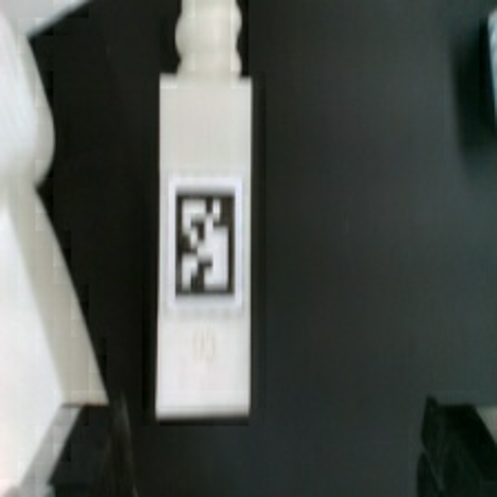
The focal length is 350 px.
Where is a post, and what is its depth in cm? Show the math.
Position in the image: (205, 333)
Edges: (159, 209), (248, 210)
Apparent span = √((248 − 159)² + (210 − 209)²) = 89 px
True span ≈ 2.9 cm
Distance from the camera = focal length × true span ÷ apparent span = 350 × 2.9 ÷ 89 = 11.4 cm
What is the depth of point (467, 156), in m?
0.15
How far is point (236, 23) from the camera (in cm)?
12.9
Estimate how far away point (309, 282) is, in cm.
14.9
